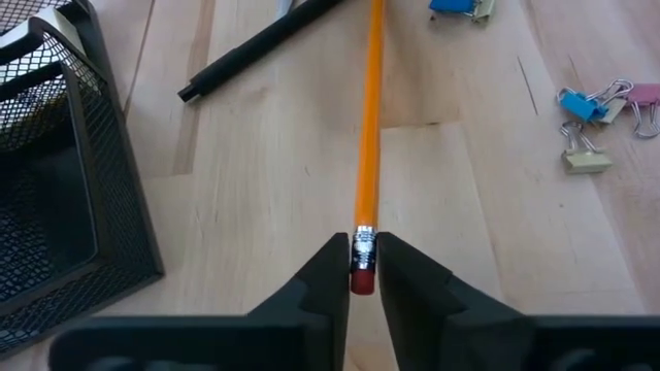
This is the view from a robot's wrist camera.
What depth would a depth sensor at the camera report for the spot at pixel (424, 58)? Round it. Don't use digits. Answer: seven inches
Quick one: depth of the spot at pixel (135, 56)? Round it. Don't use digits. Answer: eight inches
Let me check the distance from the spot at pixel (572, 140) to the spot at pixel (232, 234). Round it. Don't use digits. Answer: six inches
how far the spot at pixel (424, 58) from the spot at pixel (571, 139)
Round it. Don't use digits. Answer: three inches
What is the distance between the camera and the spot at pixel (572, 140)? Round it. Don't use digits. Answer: six inches
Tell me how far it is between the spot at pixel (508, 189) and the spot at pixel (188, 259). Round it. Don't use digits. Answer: six inches
